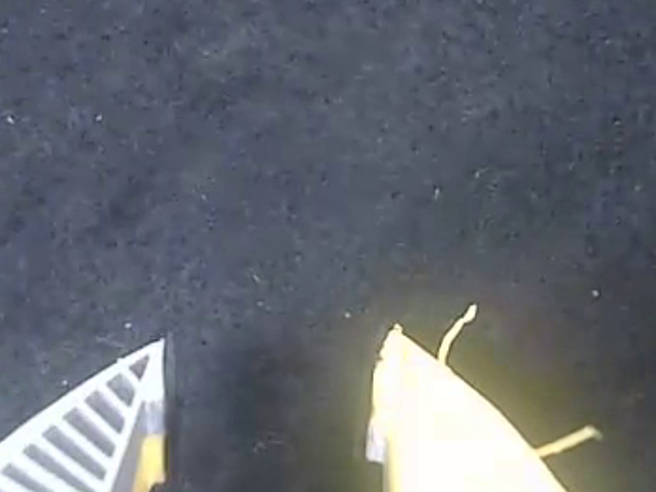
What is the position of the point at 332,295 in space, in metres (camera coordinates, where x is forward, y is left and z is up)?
(0.142, -0.001, -0.008)

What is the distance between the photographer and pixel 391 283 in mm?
144

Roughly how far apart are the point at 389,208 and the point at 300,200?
15 mm

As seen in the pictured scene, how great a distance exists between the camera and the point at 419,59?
0.145 m

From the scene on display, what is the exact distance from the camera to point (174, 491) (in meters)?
0.138

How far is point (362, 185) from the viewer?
0.470 ft

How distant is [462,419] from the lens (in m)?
0.107

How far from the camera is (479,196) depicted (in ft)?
0.480

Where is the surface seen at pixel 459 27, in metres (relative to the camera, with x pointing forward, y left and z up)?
(0.146, -0.022, 0.037)

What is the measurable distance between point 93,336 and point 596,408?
0.085 metres

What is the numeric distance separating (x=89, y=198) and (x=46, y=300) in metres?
0.018

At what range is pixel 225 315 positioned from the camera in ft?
0.458

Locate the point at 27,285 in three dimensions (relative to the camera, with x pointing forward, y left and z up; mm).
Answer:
(135, 48, -6)

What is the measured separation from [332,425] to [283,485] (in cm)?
1.3

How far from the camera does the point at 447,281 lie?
0.145 m

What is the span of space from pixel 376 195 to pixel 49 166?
54 mm

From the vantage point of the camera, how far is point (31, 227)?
0.445 ft

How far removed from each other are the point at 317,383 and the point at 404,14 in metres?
0.063
